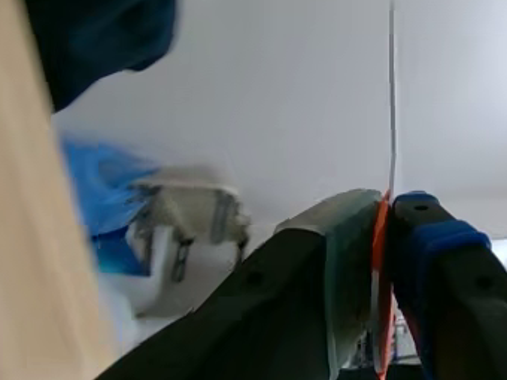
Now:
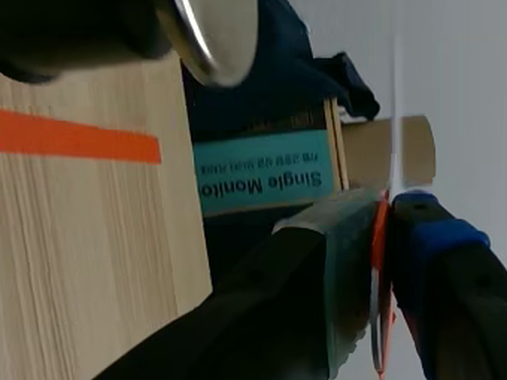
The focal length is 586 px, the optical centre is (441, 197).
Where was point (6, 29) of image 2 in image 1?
moved
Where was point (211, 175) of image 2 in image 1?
out of view
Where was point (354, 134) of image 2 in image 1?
out of view
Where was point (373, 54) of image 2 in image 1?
out of view
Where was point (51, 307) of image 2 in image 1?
out of view
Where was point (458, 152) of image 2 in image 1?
out of view
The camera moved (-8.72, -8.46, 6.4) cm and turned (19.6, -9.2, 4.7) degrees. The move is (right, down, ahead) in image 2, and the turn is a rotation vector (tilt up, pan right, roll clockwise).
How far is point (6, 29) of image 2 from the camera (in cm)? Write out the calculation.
Same point in image 1: it moved, so can't triangulate
Depth ~ 9.4 cm
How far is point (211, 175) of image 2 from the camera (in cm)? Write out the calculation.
Same point in image 1: out of view, so can't triangulate
Depth ~ 54.0 cm
